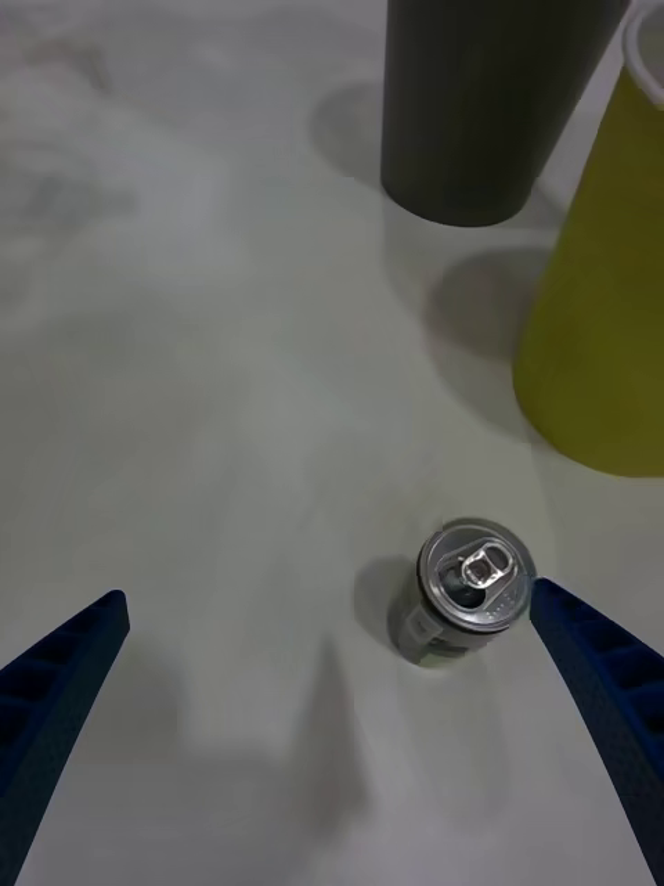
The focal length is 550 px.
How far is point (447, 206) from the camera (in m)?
0.499
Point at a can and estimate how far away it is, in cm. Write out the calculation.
Location: (466, 583)
Endpoints: (418, 555), (497, 633)
Apparent span = √((497 − 418)² + (633 − 555)²) = 111 px
Physical span ≈ 4.6 cm
Depth = focal length × physical span / apparent span = 550 × 4.6 / 111 = 22.8 cm
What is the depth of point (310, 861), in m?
0.260
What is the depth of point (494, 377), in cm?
42.6
